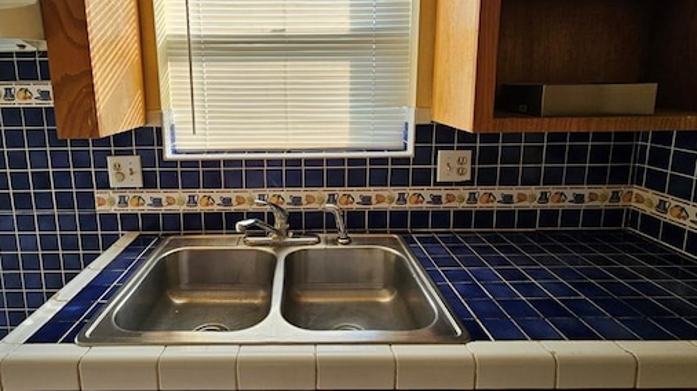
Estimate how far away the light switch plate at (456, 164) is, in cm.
136.6
